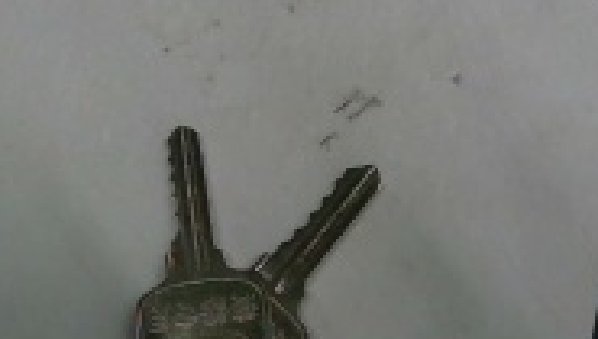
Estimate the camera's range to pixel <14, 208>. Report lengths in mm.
133 mm

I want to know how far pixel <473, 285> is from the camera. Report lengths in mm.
133 mm

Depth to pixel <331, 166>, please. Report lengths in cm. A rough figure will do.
14 cm

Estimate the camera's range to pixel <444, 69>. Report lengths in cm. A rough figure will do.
15 cm

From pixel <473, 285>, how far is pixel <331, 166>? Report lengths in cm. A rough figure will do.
3 cm

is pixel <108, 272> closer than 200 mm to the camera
Yes

